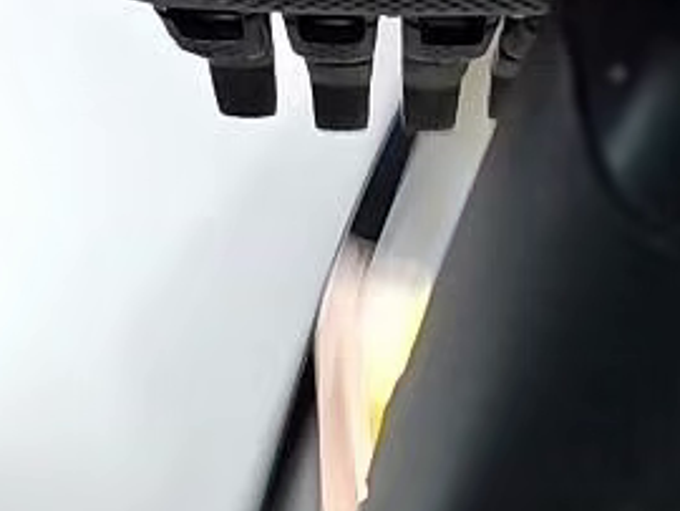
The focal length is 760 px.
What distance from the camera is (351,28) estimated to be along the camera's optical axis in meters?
0.13

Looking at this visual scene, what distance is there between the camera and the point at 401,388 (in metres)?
0.08

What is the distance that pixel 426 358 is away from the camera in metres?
0.08

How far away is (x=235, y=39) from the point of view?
5.61 inches

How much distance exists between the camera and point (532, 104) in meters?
0.06

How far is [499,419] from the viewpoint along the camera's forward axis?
6.4cm

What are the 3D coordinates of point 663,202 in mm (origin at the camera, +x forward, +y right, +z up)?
(51, 23, 4)

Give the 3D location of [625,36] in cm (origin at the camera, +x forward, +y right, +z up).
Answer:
(5.1, 2.0, 1.5)

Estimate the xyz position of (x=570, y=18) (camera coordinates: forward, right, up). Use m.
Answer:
(0.057, 0.018, 0.018)

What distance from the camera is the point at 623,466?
5.9 centimetres

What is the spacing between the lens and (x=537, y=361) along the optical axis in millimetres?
61

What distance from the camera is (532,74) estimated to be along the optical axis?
6.1 cm
